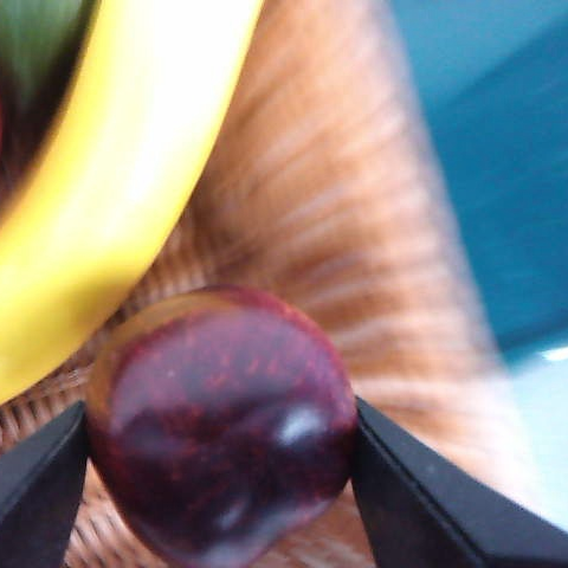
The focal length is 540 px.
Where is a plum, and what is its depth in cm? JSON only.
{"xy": [223, 427], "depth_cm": 9.3}
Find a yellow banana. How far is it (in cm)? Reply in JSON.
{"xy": [58, 237], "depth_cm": 14.0}
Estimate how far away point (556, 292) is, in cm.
20.9
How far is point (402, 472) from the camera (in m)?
0.09
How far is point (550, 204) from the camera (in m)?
0.21
